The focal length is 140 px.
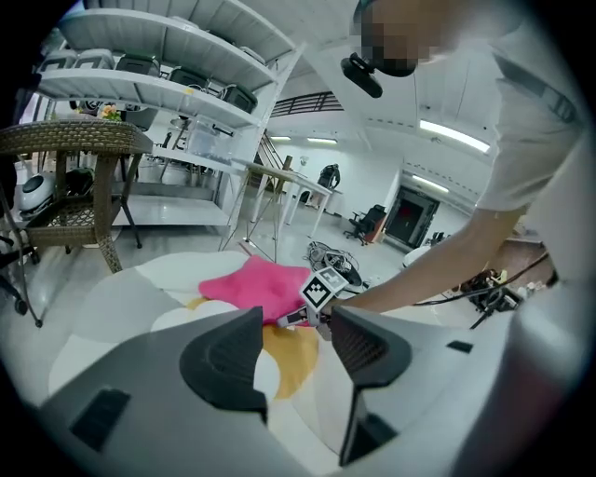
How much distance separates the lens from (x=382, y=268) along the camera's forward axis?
2.149 meters

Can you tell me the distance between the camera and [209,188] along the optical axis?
1475 millimetres

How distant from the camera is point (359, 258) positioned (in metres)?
2.218

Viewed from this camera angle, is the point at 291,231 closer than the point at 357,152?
Yes

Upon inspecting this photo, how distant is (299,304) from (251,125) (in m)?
1.321

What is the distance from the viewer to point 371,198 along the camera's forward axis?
13.091 feet

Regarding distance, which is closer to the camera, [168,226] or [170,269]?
[170,269]

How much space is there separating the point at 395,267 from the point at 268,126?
719.5 centimetres

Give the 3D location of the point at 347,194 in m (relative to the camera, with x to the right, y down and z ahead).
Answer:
(1.643, -1.548, 4.420)

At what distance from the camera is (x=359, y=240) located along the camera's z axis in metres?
3.675

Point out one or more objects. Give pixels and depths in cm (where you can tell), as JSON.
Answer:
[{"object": "wicker stool", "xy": [75, 141]}, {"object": "star", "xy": [256, 284], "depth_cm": 37.0}]

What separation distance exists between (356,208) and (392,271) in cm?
262.5

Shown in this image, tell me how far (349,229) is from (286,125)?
4.880 m

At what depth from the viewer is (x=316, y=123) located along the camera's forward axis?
13.224 ft

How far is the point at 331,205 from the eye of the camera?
4531 mm

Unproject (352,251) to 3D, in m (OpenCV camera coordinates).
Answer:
(0.977, 0.189, 2.450)

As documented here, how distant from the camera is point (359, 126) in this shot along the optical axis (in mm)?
2794

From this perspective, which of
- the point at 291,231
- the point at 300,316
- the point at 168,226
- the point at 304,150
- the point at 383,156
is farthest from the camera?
the point at 304,150
